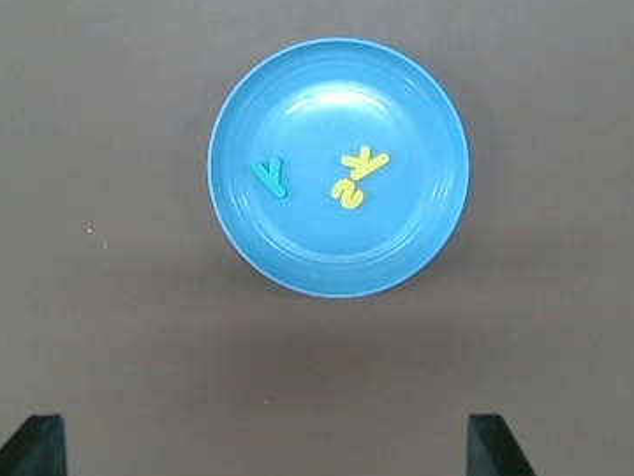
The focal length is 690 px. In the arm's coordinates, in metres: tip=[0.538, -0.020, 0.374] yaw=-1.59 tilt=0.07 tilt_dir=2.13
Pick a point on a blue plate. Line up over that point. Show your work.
Blue plate: at (339, 164)
Where the gripper would land: (326, 190)
Offset right in the image ~ 0.010 m
Offset up in the image ~ 0.020 m
Image right, in the arm's axes = (cos(yaw), sin(yaw)) = (cos(-1.59), sin(-1.59)) = (-0.019, -1.000)
Image up, in the arm's axes = (-sin(yaw), cos(yaw)) = (1.000, -0.019)
Move = offset right * image right + offset up * image up = 0.010 * (-0.019, -1.000) + 0.020 * (1.000, -0.019) = (0.020, -0.010) m
New position = tip + move = (0.538, -0.020) + (0.020, -0.010) = (0.558, -0.030) m
Length of the move = sqrt(0.020**2 + (-0.010)**2) = 0.022 m
Lined up already (within 0.02 m)? 0.022 >= 0.02, so no
